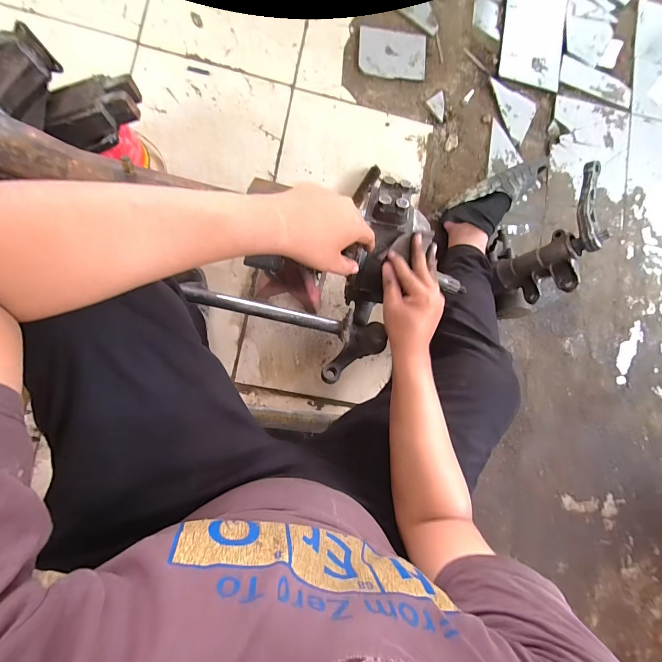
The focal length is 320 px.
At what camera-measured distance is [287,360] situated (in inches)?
31.99

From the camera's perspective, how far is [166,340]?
1.072ft

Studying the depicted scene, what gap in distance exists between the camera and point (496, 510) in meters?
0.812

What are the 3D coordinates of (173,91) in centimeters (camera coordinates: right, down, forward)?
(-37.9, -57.6, 77.0)

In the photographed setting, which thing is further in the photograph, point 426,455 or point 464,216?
point 464,216

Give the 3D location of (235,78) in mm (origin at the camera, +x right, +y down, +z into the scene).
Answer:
(-237, -624, 793)

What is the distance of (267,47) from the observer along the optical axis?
797mm

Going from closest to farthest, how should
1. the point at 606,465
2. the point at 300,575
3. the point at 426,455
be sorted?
the point at 300,575 → the point at 426,455 → the point at 606,465

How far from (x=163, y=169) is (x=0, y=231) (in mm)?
687

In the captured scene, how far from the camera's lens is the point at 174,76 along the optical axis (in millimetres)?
771

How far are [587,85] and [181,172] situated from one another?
1.128m

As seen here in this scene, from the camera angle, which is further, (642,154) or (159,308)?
(642,154)

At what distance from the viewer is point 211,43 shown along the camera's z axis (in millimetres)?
777

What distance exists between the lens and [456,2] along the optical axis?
0.861 m

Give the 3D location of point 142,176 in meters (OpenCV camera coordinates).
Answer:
(-0.278, -0.228, 0.473)

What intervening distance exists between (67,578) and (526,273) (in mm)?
817

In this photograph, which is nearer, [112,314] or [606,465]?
[112,314]

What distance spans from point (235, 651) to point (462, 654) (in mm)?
152

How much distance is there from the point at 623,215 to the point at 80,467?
1.299 meters

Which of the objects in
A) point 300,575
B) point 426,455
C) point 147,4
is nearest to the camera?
point 300,575

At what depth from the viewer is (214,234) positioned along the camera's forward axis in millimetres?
281

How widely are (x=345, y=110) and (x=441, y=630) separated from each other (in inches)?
39.08

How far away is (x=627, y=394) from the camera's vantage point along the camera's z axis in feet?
2.873
